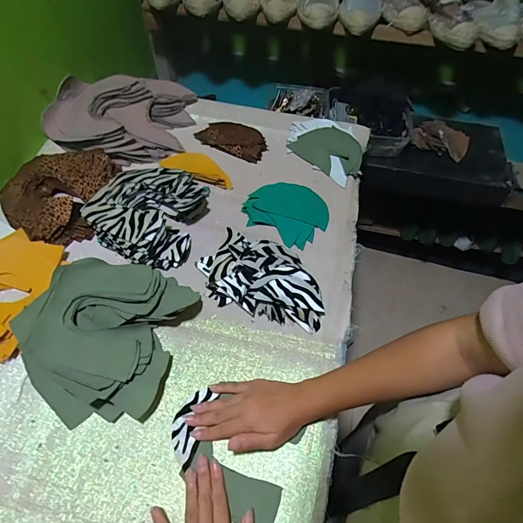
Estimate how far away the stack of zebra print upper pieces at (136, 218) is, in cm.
58.6
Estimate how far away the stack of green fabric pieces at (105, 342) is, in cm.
48.1
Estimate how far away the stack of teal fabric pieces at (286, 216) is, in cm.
63.1
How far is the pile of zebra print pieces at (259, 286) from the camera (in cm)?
53.4
